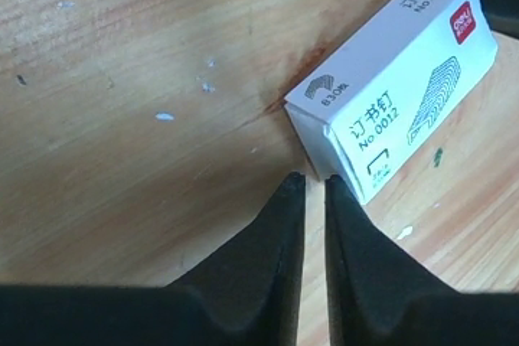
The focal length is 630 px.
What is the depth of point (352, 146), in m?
0.137
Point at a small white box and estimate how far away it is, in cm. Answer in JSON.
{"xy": [385, 88], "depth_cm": 13.9}
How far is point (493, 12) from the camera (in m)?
0.154
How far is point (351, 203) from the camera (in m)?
0.118
